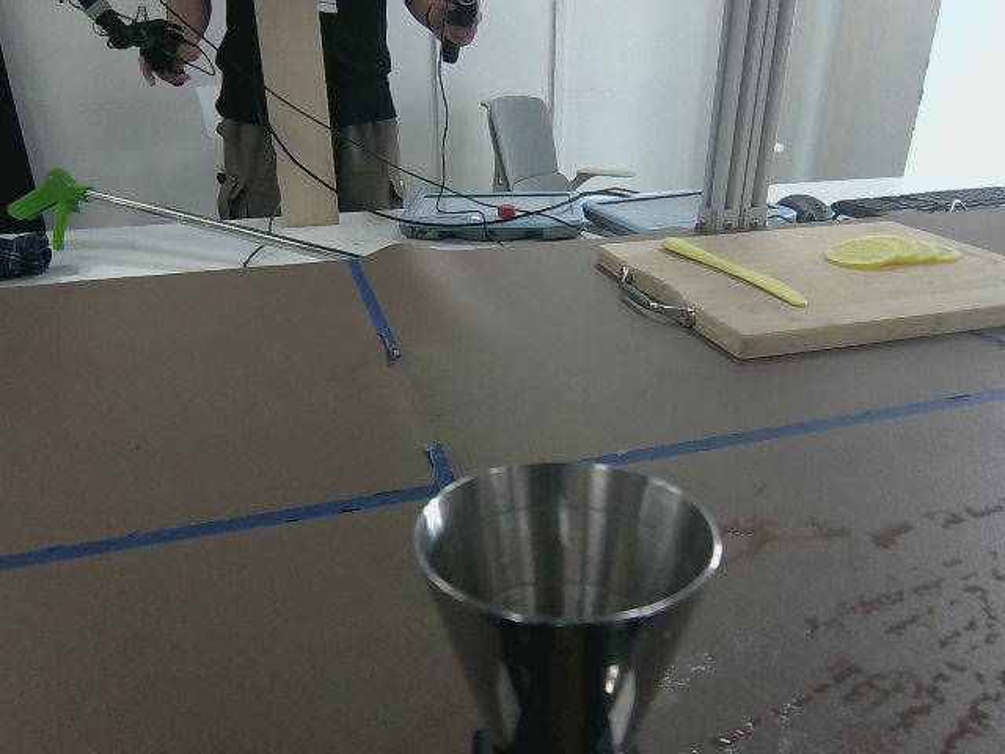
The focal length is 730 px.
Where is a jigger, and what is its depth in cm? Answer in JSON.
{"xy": [567, 572], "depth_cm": 20.2}
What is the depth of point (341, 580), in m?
0.285
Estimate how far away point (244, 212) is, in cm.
159.2
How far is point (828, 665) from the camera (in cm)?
24.6
